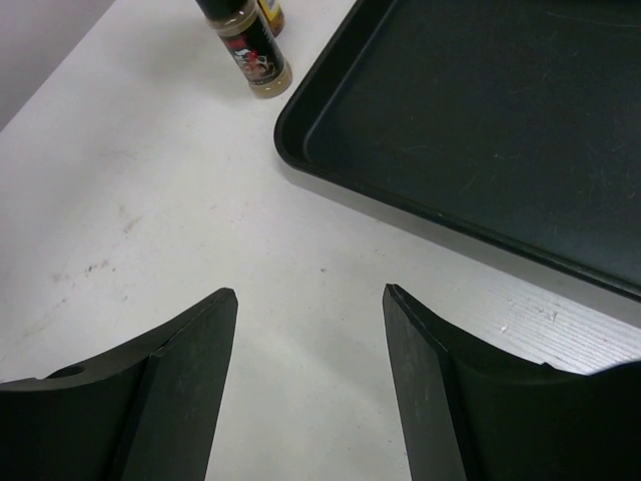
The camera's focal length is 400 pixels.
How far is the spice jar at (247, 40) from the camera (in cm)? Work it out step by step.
Physical size ≈ 3.5 cm
Edges: (229, 51), (269, 29)
Apparent size = √((269 - 229)² + (51 - 29)²) = 46 px
Distance = focal length · physical size / apparent size = 400 · 3.5 / 46 = 30.4 cm
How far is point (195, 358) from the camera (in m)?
0.10
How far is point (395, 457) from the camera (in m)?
0.21
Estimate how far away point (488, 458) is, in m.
0.06
